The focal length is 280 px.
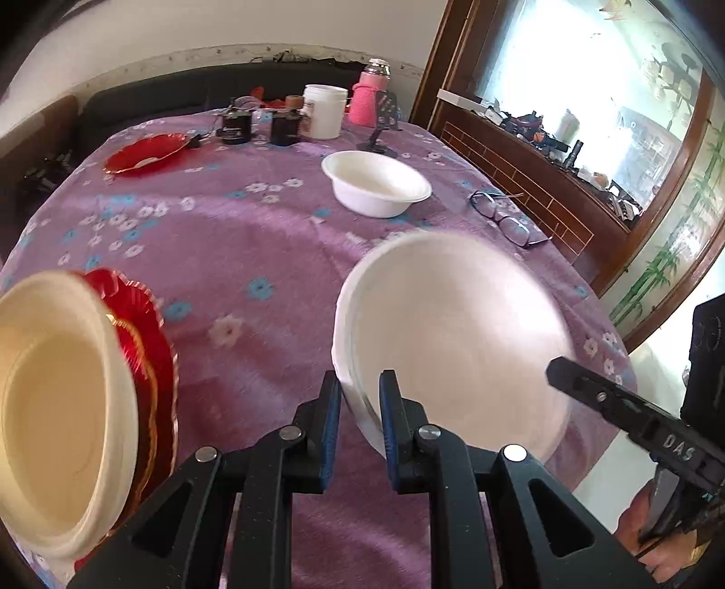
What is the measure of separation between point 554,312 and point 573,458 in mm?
144

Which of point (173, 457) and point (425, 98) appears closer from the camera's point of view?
point (173, 457)

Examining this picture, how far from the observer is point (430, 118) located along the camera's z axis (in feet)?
4.664

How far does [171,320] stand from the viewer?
17.4cm

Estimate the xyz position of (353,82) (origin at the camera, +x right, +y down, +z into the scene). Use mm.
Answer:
(-50, -1268, 1212)

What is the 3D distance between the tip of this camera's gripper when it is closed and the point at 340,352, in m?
0.023

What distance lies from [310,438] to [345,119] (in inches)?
28.27

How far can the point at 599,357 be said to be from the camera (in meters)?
0.250

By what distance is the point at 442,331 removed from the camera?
0.579 feet

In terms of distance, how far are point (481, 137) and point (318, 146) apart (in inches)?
39.72

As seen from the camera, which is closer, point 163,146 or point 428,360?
point 428,360

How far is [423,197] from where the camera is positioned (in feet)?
0.946

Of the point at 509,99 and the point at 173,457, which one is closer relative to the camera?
the point at 173,457

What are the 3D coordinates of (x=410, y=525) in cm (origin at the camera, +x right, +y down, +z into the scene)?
(2.7, 12.3, 11.8)

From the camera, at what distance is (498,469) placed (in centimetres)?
6.3

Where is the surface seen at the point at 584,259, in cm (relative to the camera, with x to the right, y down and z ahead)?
(80.3, -16.7, 76.1)

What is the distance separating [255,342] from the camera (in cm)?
18.4

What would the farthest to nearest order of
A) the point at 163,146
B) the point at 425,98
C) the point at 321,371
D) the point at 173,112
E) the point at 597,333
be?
the point at 425,98 → the point at 173,112 → the point at 163,146 → the point at 597,333 → the point at 321,371

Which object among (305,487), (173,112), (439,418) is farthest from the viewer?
(173,112)

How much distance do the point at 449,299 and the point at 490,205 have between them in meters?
0.306

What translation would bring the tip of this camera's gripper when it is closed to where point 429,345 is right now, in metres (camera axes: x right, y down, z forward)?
(0.043, -0.010, 0.042)

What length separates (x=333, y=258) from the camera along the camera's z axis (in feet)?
0.835

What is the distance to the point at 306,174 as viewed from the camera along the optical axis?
356 mm

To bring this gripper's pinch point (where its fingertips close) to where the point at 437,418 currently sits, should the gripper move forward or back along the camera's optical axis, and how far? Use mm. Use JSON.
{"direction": "forward", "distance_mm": 24}

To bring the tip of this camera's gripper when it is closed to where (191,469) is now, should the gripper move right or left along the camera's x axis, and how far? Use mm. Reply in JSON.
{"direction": "left", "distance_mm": 47}

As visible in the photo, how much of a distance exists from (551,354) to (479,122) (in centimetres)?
131.6

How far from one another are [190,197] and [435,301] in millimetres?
301
